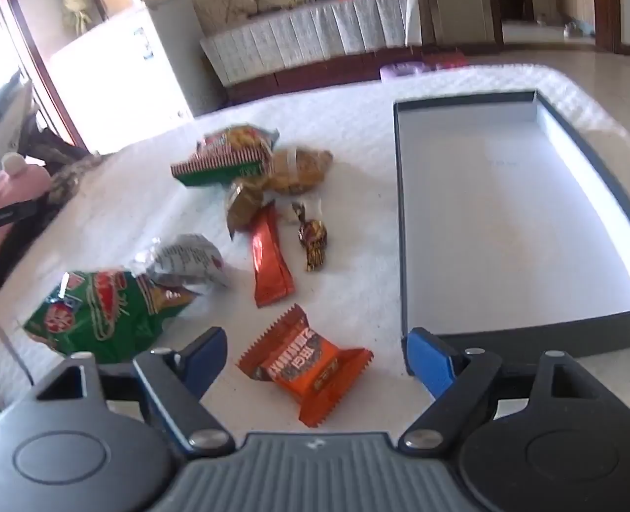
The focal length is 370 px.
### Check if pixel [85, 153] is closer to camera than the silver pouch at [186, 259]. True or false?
false

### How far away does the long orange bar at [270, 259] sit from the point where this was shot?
~29.0 cm

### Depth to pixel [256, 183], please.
~33.7 cm

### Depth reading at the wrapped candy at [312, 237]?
~29.9 cm

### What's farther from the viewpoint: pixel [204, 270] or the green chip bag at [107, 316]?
pixel [204, 270]

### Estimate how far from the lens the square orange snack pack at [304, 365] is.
~20.1 cm

